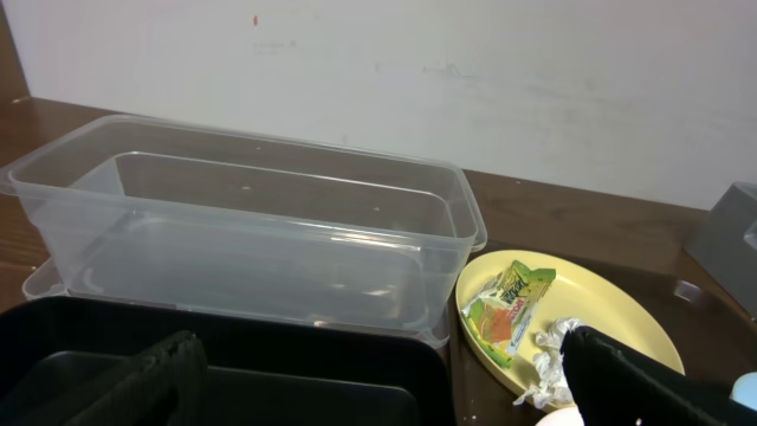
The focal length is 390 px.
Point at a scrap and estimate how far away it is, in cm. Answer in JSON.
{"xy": [550, 360], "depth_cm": 29.3}
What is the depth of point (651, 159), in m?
0.596
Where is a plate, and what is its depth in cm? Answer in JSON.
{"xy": [615, 309], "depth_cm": 35.8}
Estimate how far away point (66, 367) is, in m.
0.242
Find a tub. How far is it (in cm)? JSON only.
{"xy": [250, 225], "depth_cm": 24.6}
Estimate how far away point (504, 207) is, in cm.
52.5
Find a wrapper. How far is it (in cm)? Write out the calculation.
Pixel: (509, 309)
Edge pixels: (479, 293), (530, 320)
Apparent size = sqrt((530 - 479)^2 + (320 - 293)^2) = 58 px
True size ≈ 4.8 cm
Distance = focal length * true size / apparent size = 390 * 4.8 / 58 = 32.3 cm
